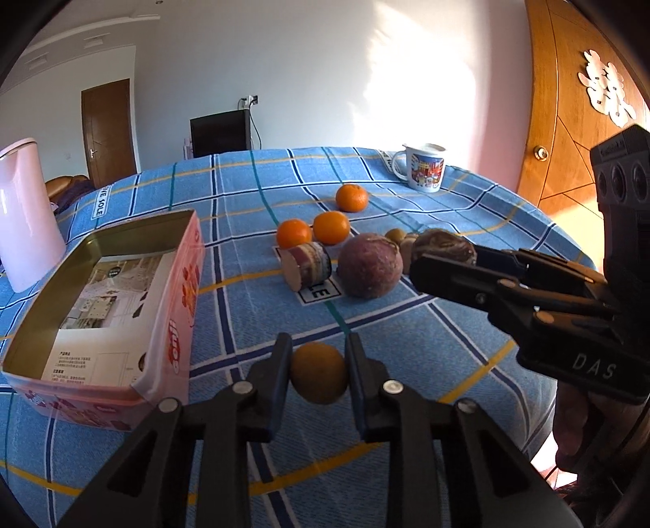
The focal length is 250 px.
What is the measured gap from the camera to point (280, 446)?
10.1cm

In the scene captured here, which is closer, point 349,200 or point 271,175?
point 349,200

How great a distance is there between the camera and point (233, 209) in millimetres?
337

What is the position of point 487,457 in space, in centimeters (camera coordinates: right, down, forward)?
(5.0, 5.2, 4.5)

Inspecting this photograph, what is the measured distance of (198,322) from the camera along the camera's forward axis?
0.166 metres

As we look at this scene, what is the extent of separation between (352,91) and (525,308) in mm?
1412

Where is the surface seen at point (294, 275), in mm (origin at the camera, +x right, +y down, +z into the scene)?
(-18, -2, 189)

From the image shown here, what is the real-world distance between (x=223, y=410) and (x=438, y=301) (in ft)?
0.602

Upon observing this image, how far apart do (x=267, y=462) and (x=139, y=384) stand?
69 mm

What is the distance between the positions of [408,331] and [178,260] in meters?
0.169

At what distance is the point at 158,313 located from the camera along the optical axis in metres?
0.108

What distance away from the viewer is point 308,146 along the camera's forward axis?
4.563 feet

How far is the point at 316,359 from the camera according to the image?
0.337 ft

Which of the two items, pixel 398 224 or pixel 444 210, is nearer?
pixel 398 224

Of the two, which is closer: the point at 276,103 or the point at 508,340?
the point at 508,340

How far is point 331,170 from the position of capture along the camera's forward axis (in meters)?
0.464

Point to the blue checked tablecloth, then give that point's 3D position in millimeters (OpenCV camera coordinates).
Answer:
[466, 195], at (309, -172, 429)

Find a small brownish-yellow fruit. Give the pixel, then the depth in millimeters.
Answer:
(319, 377), 99 millimeters

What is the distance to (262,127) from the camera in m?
1.493
